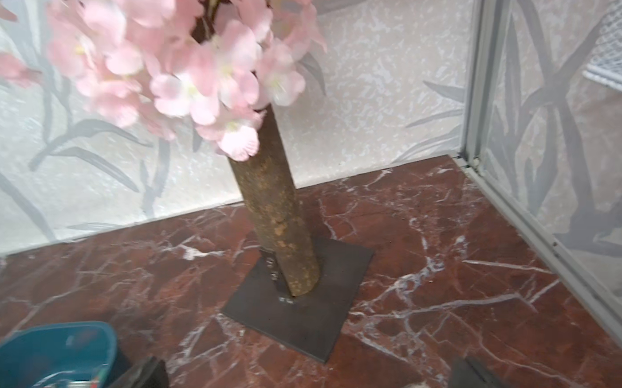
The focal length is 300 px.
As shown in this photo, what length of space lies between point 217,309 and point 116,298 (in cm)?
16.3

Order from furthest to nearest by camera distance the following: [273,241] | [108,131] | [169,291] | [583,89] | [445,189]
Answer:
[108,131]
[445,189]
[169,291]
[583,89]
[273,241]

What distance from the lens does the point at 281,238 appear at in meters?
0.296

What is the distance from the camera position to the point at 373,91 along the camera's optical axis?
0.492 metres

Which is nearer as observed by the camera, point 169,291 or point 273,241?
point 273,241

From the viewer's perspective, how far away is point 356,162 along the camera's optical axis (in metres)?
0.552

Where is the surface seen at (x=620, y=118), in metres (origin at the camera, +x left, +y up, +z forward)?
(-0.305, 0.069, 0.299)

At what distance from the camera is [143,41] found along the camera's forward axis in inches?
6.05

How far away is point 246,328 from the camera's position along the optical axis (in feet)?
1.114

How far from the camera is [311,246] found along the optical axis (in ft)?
1.109

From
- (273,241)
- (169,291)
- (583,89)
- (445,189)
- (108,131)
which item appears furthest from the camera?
(108,131)

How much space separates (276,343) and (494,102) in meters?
0.465

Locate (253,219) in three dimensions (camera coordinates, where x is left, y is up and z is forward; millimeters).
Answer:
(56, -23, 289)

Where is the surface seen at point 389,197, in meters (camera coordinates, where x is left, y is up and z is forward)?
(-0.120, -0.006, 0.463)

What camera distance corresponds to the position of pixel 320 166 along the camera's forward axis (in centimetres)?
55.1

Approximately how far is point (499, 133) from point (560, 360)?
1.092 ft

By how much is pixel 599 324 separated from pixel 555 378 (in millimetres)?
72

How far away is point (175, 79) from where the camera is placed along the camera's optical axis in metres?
0.174

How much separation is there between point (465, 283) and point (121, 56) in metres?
0.364

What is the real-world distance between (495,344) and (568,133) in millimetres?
253

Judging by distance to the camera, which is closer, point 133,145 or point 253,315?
point 253,315

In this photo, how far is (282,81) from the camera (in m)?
0.189

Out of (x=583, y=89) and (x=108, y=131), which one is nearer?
(x=583, y=89)
